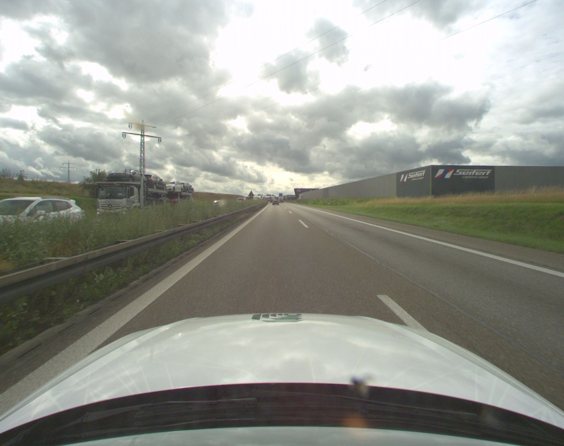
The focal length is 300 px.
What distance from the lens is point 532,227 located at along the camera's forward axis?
12.8 metres

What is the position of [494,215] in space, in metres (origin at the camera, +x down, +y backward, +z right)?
(-0.43, -15.84, 10.77)

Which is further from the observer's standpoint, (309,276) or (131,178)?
(131,178)

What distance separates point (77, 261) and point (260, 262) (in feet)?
13.1

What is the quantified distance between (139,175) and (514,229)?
24.8 metres

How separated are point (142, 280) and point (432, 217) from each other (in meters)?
19.7

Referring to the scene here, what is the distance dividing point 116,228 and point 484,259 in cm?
860

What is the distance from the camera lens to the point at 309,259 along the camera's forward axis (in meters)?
7.89

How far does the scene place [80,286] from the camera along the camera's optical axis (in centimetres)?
493

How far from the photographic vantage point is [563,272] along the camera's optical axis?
6.34 meters

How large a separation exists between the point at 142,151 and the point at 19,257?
59244 millimetres

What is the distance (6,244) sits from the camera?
4865mm

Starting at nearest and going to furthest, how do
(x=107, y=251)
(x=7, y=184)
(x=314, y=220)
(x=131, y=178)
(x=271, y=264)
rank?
1. (x=107, y=251)
2. (x=271, y=264)
3. (x=314, y=220)
4. (x=131, y=178)
5. (x=7, y=184)

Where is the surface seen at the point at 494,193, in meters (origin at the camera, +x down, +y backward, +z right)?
(-2.17, -22.63, 15.46)

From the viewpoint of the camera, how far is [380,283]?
563 cm

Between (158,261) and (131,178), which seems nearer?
(158,261)

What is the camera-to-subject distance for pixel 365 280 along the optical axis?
5728 millimetres

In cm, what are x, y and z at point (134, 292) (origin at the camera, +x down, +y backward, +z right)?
(116, -527, -254)

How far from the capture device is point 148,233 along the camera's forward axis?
730 cm

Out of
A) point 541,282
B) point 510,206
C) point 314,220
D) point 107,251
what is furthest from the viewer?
point 314,220

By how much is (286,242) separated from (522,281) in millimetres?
6597

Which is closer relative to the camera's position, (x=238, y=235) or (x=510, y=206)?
(x=238, y=235)

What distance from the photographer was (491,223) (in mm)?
14995
